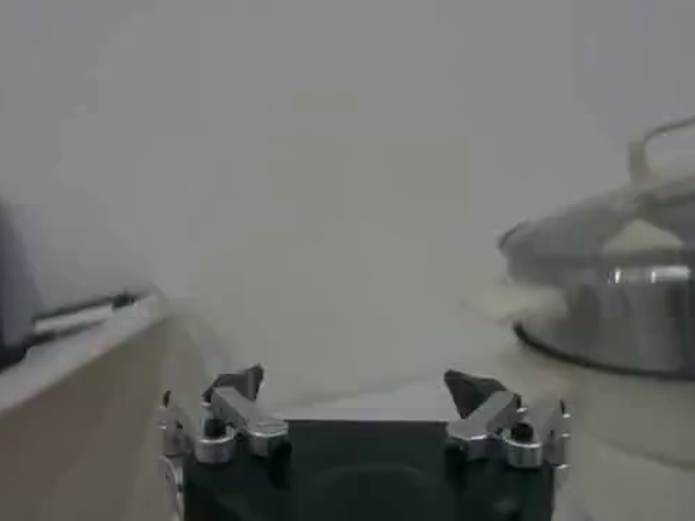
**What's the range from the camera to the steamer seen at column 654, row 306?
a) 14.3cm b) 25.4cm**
b

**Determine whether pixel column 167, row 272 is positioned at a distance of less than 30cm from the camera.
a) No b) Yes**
a

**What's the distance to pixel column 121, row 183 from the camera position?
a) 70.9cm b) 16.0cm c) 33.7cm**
a

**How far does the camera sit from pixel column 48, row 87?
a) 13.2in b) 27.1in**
b

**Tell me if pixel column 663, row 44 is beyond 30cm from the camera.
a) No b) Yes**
b

